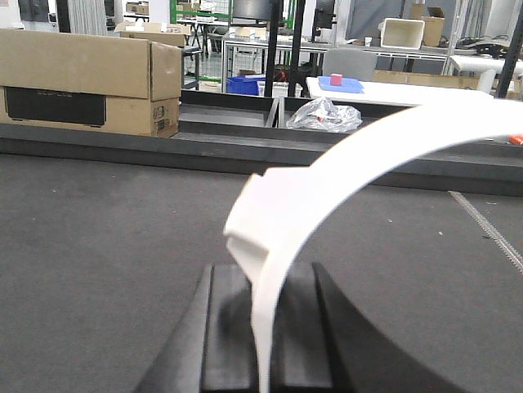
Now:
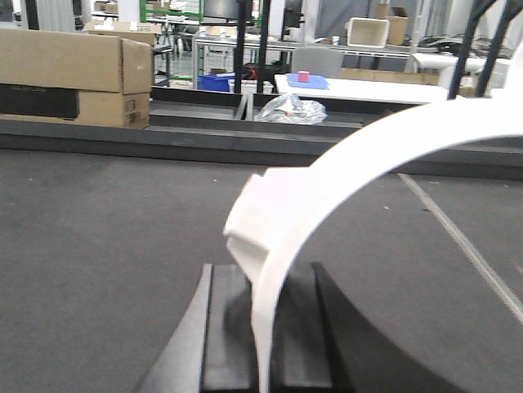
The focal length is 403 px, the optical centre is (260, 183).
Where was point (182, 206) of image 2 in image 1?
[212, 225]
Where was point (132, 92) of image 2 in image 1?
[161, 98]
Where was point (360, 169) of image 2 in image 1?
moved
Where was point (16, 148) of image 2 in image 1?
[41, 155]
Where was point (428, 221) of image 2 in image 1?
[488, 249]
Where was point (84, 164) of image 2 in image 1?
[110, 175]
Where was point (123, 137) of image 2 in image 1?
[151, 146]
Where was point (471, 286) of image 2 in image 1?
out of view
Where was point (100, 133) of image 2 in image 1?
[128, 141]
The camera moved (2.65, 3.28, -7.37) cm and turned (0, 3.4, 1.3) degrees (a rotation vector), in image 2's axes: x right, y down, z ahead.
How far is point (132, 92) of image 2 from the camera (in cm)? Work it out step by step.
Match in image 1: (161, 98)
Lens distortion: small
Corrected for the turn = (161, 98) rotated by (0, -3.4, -1.3) degrees = (133, 99)
Shift in y = 99 - 92 = 7 px, too small to triangulate
Depth ≈ 106.7 cm
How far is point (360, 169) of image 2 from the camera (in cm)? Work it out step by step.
Match in image 1: it moved, so can't triangulate
Depth ≈ 8.5 cm
